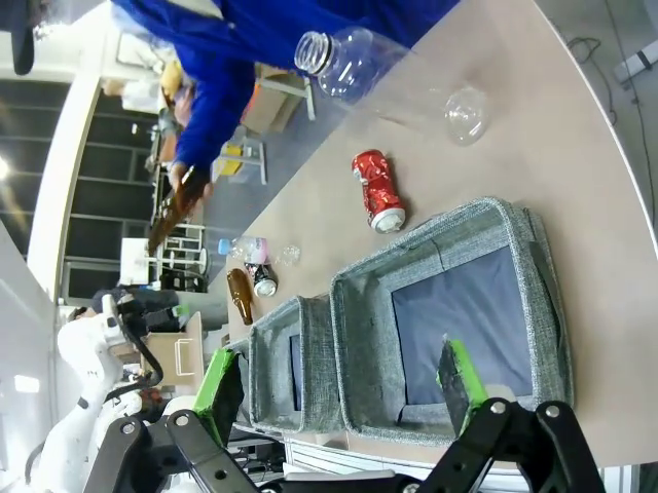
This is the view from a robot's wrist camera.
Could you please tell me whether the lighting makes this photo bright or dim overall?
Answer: The photo is bright overall, with some washed-out patches near the lights.
Say the depth of the point at 616,292. (in meters)
Answer: 0.262 m.
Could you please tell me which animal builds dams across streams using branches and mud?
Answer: The beaver
The point at 522,167 is how far from the camera, in meters?
Answer: 0.357 m.
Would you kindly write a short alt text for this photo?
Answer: A robot gripper with green-tipped fingers reaches over fabric bins on a table scattered with bottles and cans.
Could you check which is nearer to the camera, the red can at 379,189 or the point at 596,14?
Answer: The red can at 379,189.
What distance separates the point at 596,14 from the red can at 379,189, in meters?
Answer: 1.171 m.
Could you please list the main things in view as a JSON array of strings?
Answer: ["gripper with green-tipped fingers", "two grey fabric bins", "red can", "dark can", "clear plastic bottles", "brown bottles", "table", "person in blue clothing", "white robot arm"]
